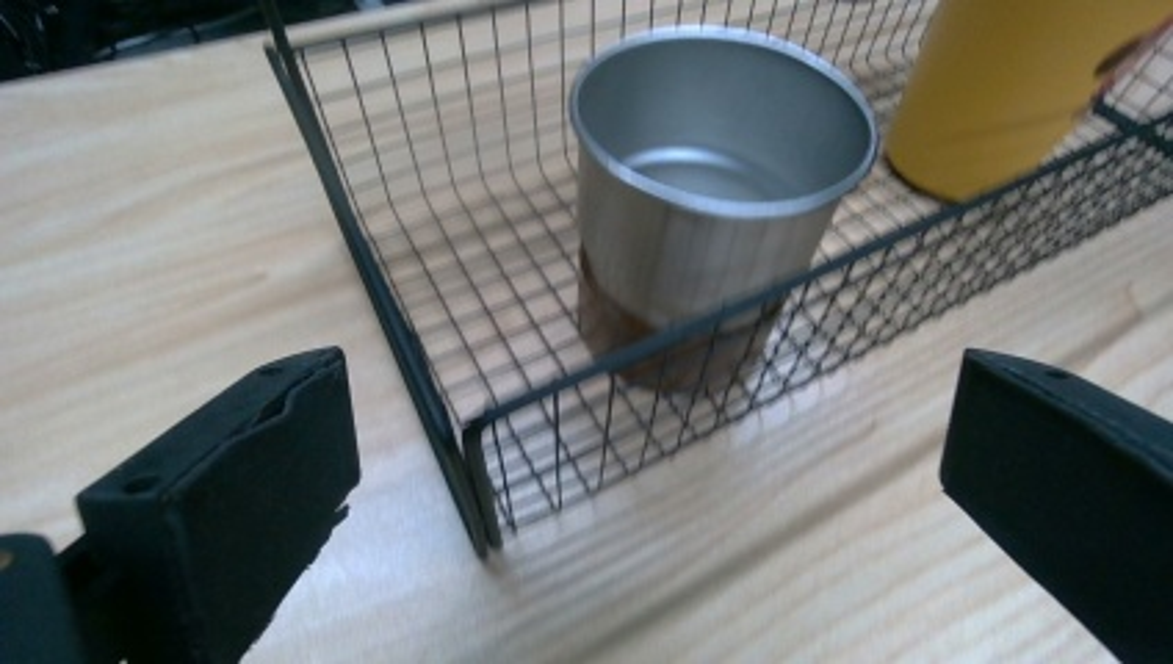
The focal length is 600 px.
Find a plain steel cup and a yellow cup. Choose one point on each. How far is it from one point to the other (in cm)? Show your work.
Plain steel cup: at (723, 123), depth ≈ 19.5 cm
Yellow cup: at (1016, 59), depth ≈ 20.5 cm
Difference in the image plane ≈ 10.7 cm
Depth difference = 20.5 - 19.5 = 1.0 cm
Total distance = √(difference in the image plane² + depth difference²) = √(10.7² + 1.0²) = 10.7 cm
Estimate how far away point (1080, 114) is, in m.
0.219
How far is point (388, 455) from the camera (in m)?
0.185
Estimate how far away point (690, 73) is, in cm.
18.4
